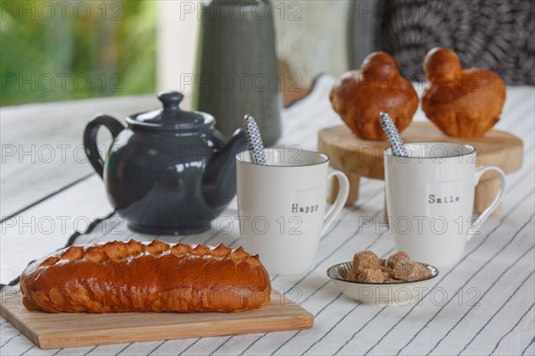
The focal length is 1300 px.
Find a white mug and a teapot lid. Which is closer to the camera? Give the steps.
White mug: pixel (286, 206), depth: about 115.0 cm
Teapot lid: pixel (170, 116), depth: about 128.6 cm
Comparison: 115.0 < 128.6
Closer to the camera: white mug
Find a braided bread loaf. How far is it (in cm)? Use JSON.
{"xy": [145, 279], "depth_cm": 104.4}
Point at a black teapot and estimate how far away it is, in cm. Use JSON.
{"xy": [166, 168], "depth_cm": 126.0}
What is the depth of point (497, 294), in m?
1.140
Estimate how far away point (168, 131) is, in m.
1.274
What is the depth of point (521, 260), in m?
1.233
